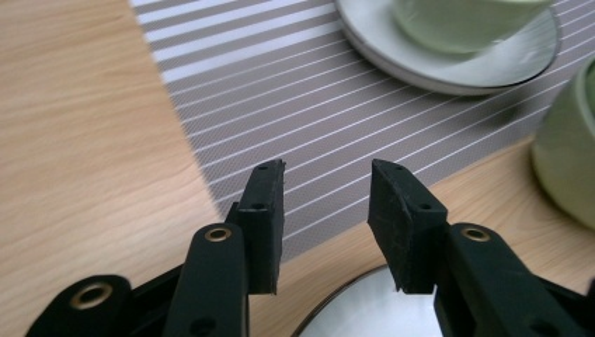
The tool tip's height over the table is 2.9 inches.
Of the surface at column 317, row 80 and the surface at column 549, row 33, the surface at column 317, row 80 is lower.
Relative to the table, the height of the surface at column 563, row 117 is 1.9 inches.
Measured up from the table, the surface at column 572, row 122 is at 2.1 inches.
